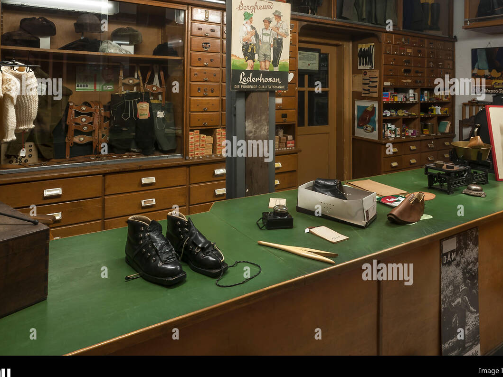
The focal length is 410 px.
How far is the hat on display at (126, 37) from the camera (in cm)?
393.6
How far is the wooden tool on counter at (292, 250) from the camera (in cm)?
157.0
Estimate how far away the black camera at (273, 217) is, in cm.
186.9
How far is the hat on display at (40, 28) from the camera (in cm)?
343.8
